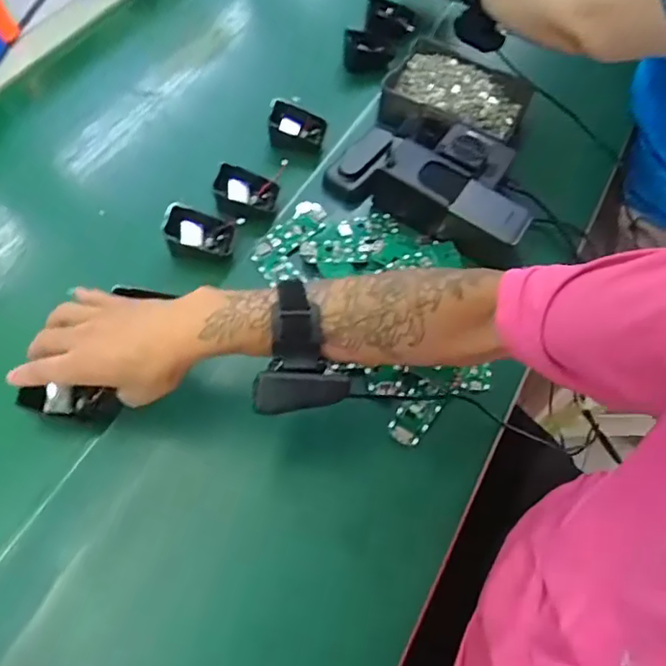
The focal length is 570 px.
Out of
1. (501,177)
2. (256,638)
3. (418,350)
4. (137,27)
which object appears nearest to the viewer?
(418,350)

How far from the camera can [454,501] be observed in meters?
0.498

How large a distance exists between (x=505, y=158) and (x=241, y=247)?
306 millimetres

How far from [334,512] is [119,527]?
0.181m

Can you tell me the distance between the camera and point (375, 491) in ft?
1.632

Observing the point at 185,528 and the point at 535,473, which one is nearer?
the point at 185,528

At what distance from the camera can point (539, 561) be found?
49.5cm

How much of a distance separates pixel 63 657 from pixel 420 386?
0.363m

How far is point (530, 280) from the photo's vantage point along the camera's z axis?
0.393m

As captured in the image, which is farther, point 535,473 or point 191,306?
point 535,473

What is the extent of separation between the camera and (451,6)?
2.454 ft

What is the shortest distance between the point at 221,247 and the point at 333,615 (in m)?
0.362

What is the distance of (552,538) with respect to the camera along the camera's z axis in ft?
1.631

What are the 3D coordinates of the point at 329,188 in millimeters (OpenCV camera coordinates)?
(-4, -157, 617)

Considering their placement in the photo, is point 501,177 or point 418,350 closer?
point 418,350

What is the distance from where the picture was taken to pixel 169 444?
0.482m

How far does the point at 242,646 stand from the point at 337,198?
44.4 centimetres

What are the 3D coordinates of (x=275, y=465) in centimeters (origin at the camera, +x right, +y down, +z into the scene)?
(-5.0, 11.5, 49.3)

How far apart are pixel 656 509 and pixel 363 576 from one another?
25.5 centimetres

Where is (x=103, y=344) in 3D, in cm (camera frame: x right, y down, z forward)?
(-17.0, 0.9, 42.1)

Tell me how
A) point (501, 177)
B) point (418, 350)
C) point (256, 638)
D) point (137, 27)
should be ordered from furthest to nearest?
1. point (137, 27)
2. point (501, 177)
3. point (256, 638)
4. point (418, 350)

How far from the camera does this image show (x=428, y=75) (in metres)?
0.692

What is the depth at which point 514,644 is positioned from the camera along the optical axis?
1.535 ft
